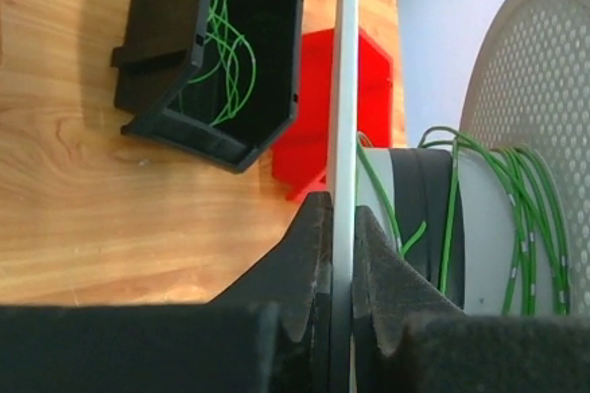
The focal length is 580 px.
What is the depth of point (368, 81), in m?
0.649
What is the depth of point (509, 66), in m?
0.198
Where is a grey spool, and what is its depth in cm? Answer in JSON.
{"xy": [574, 96], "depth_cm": 15.4}
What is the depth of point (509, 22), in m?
0.201
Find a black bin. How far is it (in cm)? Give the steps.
Position in the image: (232, 66)
Edges: (129, 8), (299, 36)
Size in pixels = sqrt((299 - 129)^2 + (36 - 8)^2) = 172 px
Physical size ≈ 13.1 cm
Distance = focal length * physical size / size in pixels = 580 * 13.1 / 172 = 44.2 cm
